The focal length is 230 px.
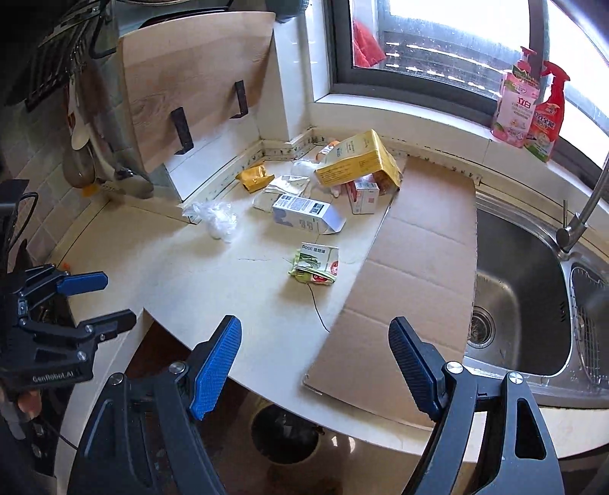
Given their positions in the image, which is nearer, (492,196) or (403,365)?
(403,365)

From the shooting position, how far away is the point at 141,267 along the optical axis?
381 millimetres

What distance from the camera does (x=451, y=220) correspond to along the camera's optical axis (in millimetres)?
380

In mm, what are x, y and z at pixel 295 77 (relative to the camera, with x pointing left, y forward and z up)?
(34, 436, 435)

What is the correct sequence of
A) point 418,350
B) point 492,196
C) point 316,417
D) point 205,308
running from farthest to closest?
point 492,196 > point 205,308 > point 316,417 > point 418,350

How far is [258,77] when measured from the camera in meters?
0.386

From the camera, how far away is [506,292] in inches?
19.80

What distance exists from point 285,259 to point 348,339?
154 millimetres

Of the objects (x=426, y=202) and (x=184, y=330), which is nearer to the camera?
(x=184, y=330)

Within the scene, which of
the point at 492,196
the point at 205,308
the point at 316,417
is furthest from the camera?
the point at 492,196

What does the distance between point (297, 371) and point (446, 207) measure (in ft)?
1.272

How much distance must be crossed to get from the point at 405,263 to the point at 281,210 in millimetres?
211

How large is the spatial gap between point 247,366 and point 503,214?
59.3 cm

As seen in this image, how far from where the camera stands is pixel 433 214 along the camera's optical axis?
0.391 meters

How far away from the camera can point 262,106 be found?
0.473 metres

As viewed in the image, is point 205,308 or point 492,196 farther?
point 492,196

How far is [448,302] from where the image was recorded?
0.291 metres

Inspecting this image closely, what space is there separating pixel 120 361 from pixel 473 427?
0.532m

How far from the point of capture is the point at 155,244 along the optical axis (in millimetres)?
413

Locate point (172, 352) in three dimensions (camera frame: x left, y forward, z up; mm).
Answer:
(276, 402, -177)

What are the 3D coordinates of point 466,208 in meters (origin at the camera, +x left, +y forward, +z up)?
(-0.312, 0.400, 0.111)

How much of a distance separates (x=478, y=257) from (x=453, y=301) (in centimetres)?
34.8

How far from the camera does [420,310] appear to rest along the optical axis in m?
0.288
